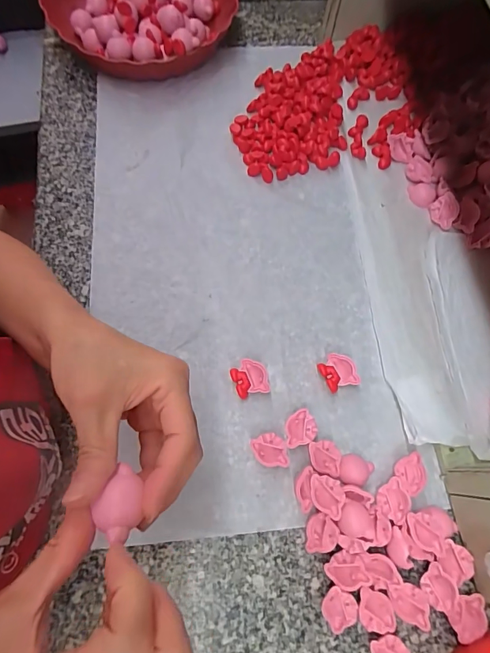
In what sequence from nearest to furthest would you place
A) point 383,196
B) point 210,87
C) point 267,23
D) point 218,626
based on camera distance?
point 218,626 → point 383,196 → point 210,87 → point 267,23

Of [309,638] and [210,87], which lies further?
[210,87]

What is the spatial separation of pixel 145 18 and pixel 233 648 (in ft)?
2.246

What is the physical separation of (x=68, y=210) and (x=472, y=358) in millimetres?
461

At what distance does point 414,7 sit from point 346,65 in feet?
0.363

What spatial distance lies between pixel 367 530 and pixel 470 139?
1.457 ft

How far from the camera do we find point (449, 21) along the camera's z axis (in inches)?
19.28

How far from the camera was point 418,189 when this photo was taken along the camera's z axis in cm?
45.3

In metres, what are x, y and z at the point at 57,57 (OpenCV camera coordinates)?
(-0.250, -0.361, 0.517)

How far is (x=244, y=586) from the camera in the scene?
1.106ft

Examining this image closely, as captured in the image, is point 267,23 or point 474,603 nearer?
point 474,603

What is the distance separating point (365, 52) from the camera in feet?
1.639

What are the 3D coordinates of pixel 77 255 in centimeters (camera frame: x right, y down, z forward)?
(-18.4, -7.8, 42.6)

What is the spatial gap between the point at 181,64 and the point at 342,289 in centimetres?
34.4

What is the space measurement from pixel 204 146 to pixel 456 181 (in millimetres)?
301

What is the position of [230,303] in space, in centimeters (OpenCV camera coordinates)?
(-1.5, -2.5, 41.6)

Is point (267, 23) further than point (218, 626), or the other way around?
point (267, 23)

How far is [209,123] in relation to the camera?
48.7 centimetres

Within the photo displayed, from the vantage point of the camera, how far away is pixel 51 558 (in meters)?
0.176

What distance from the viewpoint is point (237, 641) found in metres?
0.324

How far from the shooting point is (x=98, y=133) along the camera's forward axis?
47.6 centimetres

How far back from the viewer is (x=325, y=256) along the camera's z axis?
0.443 meters

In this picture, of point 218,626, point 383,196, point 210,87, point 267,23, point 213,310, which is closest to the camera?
point 218,626
